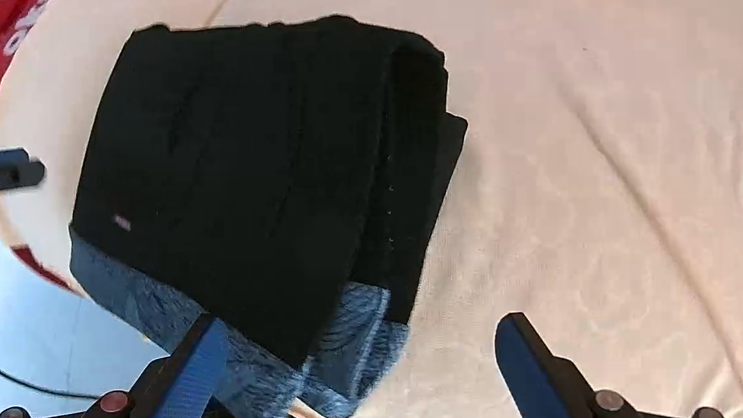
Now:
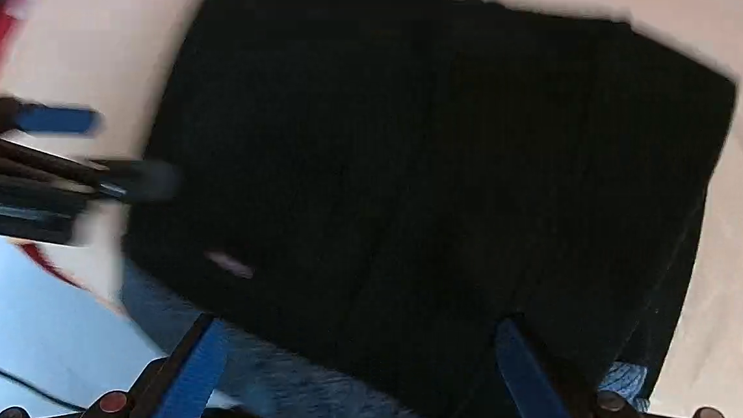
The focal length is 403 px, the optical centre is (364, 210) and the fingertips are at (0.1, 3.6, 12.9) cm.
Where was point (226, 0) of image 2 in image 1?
[139, 45]
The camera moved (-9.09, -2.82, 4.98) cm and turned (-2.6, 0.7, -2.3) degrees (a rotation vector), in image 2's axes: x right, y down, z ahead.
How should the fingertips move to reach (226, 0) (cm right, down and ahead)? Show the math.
In image 1: (139, 45)
Lens distortion: too large to triangulate
Depth ≈ 22.7 cm
Right of the camera ≈ -9.1 cm
Down from the camera ≈ -13.8 cm
From the fingertips = (right, down, depth) - fingertips = (-9.1, -13.8, 22.7) - (0.1, 3.6, 12.9) = (-9.2, -17.4, 9.8) cm
Between the fingers? no
